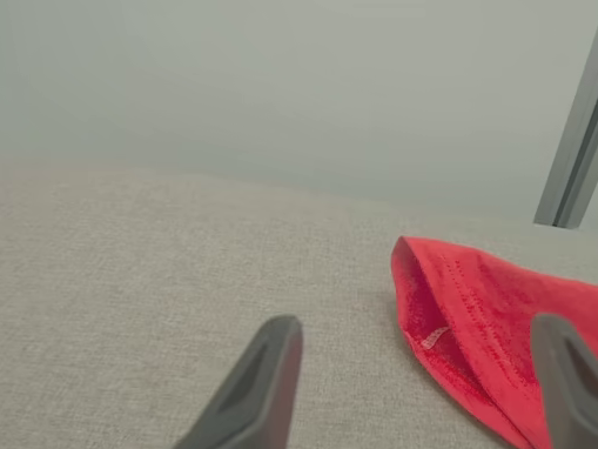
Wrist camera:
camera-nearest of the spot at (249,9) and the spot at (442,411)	The spot at (442,411).
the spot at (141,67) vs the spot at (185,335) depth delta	16.8 in.
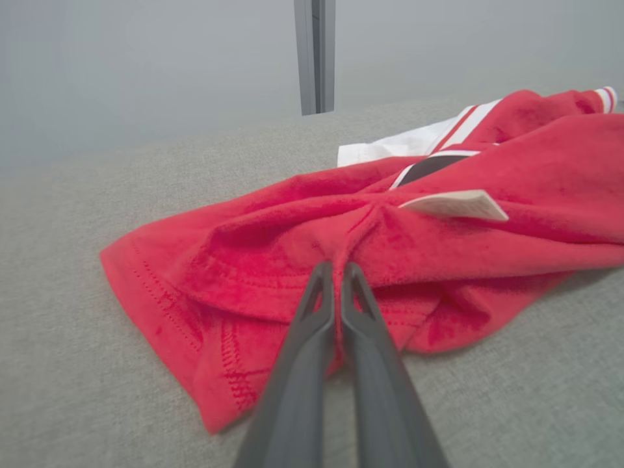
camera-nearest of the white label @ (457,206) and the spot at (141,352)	The white label @ (457,206).
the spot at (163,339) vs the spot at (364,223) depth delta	0.9 in.
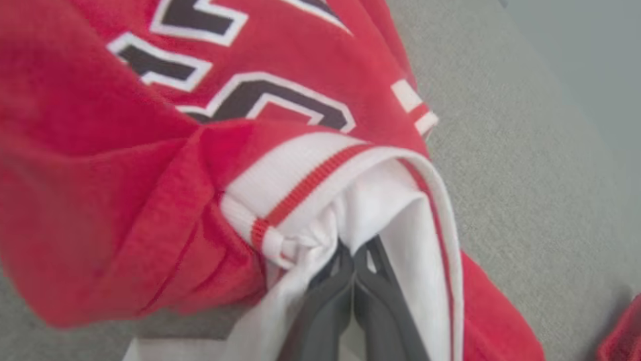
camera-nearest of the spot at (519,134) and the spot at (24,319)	The spot at (24,319).
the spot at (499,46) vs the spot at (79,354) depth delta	6.0 in.
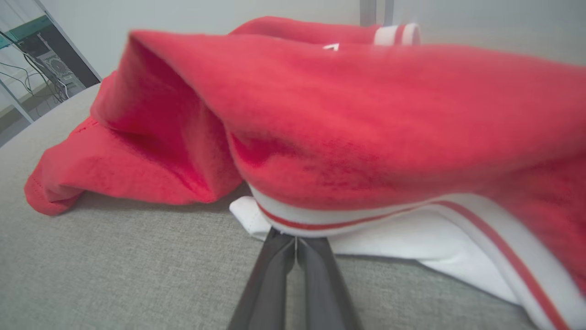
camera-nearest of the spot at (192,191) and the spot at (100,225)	The spot at (192,191).
